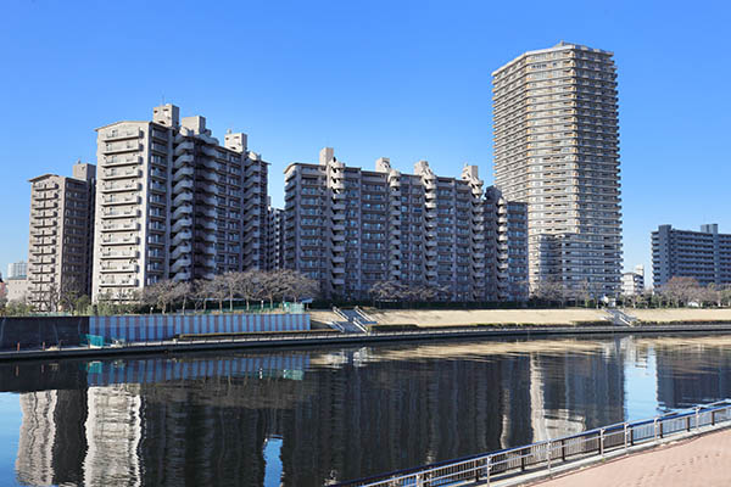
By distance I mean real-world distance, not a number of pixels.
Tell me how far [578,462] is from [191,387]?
2972 cm

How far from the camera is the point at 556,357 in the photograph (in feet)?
205

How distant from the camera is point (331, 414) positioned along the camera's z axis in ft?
104

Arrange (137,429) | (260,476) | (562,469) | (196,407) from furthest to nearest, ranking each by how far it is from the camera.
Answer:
(196,407)
(137,429)
(260,476)
(562,469)

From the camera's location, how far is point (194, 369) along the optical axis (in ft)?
165

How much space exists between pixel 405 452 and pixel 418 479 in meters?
10.3

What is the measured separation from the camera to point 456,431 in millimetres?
28125

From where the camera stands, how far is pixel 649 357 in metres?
64.4

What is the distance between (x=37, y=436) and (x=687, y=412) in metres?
33.6

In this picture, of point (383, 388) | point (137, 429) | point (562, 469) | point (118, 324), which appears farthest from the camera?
point (118, 324)

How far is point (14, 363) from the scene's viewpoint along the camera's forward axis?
176ft

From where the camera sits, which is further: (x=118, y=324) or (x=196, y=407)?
(x=118, y=324)

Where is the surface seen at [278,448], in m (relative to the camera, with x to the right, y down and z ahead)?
(-3.88, 9.14, 24.88)

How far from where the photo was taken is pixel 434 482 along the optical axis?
17.2m

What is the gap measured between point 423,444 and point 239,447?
8295 mm

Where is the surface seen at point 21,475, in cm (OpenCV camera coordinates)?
(-1305, 880, 2119)

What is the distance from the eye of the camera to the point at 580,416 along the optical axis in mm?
31984

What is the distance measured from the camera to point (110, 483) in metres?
20.1

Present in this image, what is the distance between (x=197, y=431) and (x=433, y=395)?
653 inches

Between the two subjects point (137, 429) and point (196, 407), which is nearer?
point (137, 429)

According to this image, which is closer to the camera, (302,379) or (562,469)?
(562,469)

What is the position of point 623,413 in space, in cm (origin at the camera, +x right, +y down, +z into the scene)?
(1541, 1017, 3344)

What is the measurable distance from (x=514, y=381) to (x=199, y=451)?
27.7 metres
